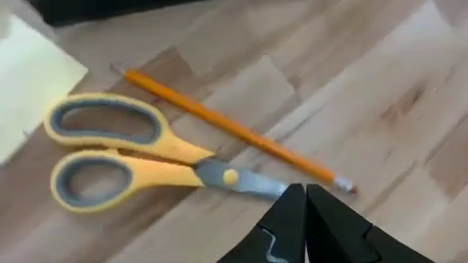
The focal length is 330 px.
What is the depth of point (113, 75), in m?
0.217
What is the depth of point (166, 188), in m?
0.216
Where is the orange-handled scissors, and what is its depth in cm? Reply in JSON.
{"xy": [209, 171], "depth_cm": 21.8}
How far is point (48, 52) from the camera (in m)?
0.206
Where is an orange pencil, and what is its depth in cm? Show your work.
Position in the image: (139, 79)
Opposite edges: (126, 72), (356, 191)
Size in pixels = √((356 − 126)² + (191 − 72)²) = 259 px
Physical size ≈ 17.8 cm
Depth = focal length × physical size / size in pixels = 330 × 17.8 / 259 = 22.7 cm
